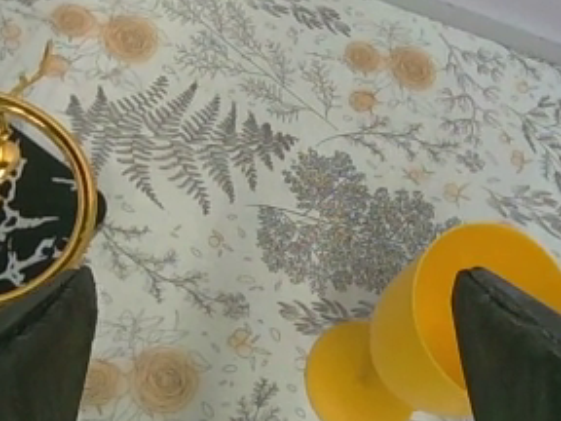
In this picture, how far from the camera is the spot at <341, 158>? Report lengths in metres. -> approx. 0.541 m
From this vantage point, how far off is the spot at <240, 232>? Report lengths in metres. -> approx. 0.498 m
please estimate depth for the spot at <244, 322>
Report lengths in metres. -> approx. 0.476 m
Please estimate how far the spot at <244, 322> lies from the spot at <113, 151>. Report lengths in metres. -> approx. 0.140 m
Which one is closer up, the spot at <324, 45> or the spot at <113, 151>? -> the spot at <113, 151>
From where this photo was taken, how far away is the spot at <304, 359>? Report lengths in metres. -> approx. 0.477 m
